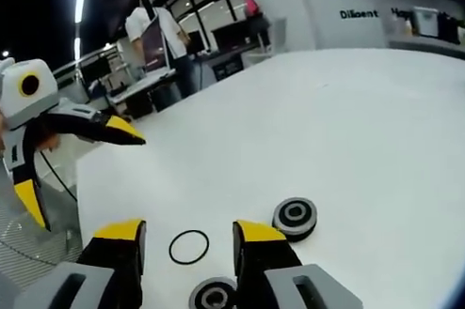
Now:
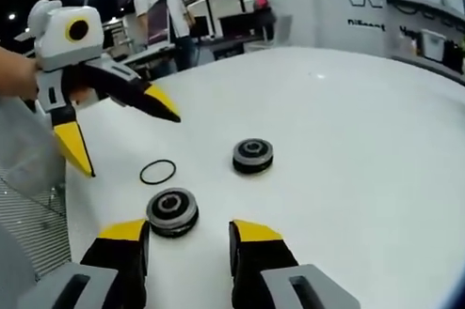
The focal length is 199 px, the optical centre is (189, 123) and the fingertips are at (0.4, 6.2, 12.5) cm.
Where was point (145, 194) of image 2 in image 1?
[180, 278]
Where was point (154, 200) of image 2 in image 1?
[196, 294]
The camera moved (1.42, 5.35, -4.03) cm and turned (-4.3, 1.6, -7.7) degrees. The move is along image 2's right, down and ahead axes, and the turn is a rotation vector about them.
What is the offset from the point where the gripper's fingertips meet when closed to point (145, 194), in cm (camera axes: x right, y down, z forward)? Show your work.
Match in image 1: (180, 278)
Lens distortion: too large to triangulate
Estimated depth ≈ 18.9 cm
Right of the camera ≈ -4.5 cm
Down from the camera ≈ 7.3 cm
From the fingertips = (right, down, depth) - fingertips = (-4.5, 7.3, 18.9) - (0.4, 6.2, 12.5) = (-4.9, 1.1, 6.4) cm
Is that point where the fingertips would close? no
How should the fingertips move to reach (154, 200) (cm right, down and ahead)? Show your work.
Match in image 1: (196, 294)
Lens distortion: too large to triangulate
Estimated depth ≈ 15.6 cm
Right of the camera ≈ -2.9 cm
Down from the camera ≈ 6.5 cm
From the fingertips = (right, down, depth) - fingertips = (-2.9, 6.5, 15.6) - (0.4, 6.2, 12.5) = (-3.3, 0.3, 3.1) cm
Is that point where the fingertips would close? no
